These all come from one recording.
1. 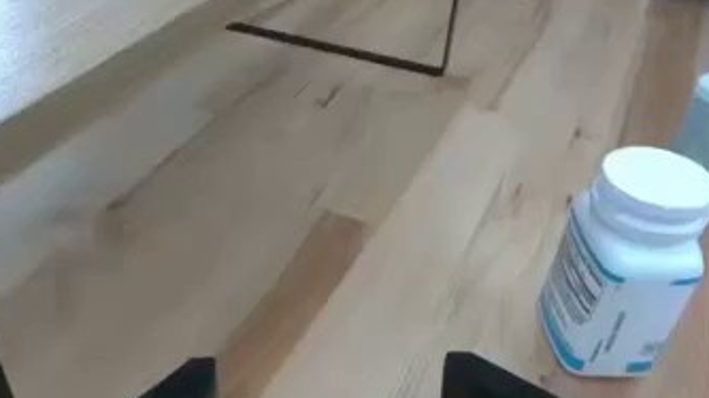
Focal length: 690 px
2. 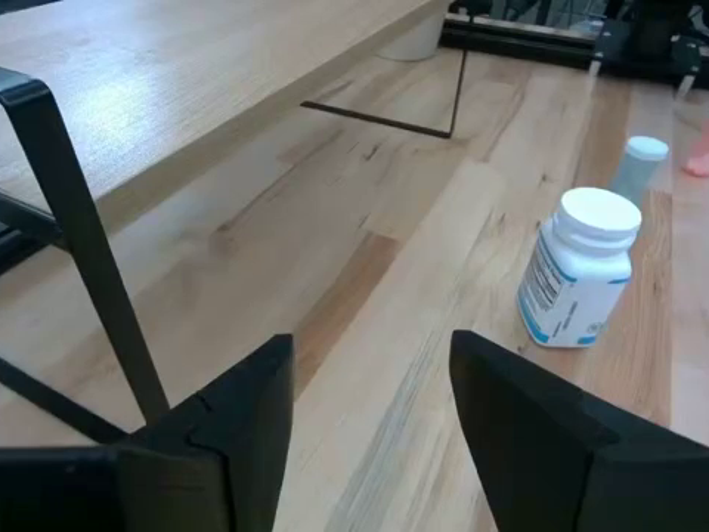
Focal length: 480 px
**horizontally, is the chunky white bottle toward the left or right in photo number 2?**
right

